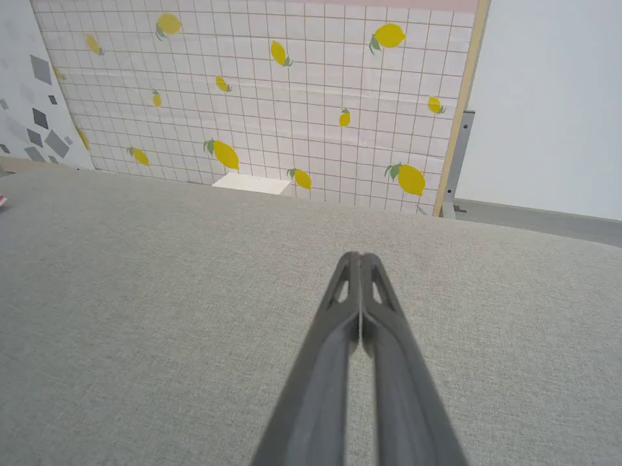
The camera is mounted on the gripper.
<question>How far into the scene is the spot at (173, 182), counting from the camera? No need to be exact.</question>
<answer>Approximately 546 mm</answer>
<question>How far into the scene is the spot at (590, 37), counting from the camera? No need to be exact.</question>
<answer>Approximately 731 mm</answer>
<question>between the spot at (53, 191) and the spot at (21, 122) which is further from camera</question>
<answer>The spot at (21, 122)</answer>
<question>Which sits in front relative to the camera, the spot at (253, 180) or the spot at (392, 238)?</question>
<answer>The spot at (392, 238)</answer>
<question>If I'm looking through this camera, how far away is the spot at (563, 420)? No need to be exact.</question>
<answer>Approximately 200 mm</answer>
